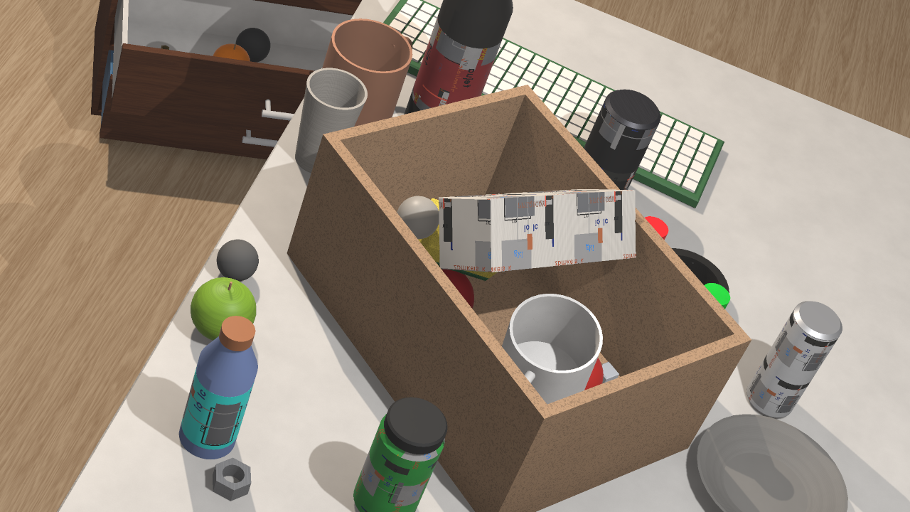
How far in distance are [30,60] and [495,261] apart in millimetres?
1601

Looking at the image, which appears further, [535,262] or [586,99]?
[586,99]

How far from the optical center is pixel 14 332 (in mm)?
2616

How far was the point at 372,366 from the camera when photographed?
1.790 metres

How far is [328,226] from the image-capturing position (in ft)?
5.885

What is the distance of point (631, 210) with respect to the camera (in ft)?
5.890

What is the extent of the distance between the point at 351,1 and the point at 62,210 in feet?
1.840

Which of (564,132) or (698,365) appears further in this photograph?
(564,132)

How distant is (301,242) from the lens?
1.845m

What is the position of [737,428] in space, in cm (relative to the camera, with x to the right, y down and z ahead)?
(29.1, 17.8, 185.4)

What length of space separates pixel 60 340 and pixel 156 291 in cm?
18.5

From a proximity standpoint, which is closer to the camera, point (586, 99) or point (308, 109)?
point (308, 109)

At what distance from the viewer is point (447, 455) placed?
1.719 metres

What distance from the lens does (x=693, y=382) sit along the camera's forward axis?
171.6 centimetres

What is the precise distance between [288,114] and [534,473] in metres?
1.239

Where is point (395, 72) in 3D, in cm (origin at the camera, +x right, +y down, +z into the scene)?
(-6.5, -20.0, 195.6)

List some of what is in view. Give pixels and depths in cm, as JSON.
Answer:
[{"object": "ball", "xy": [419, 215], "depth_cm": 175.7}, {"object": "bottle", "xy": [220, 391], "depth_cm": 159.3}]

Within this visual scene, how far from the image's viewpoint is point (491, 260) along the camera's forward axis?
165.6cm
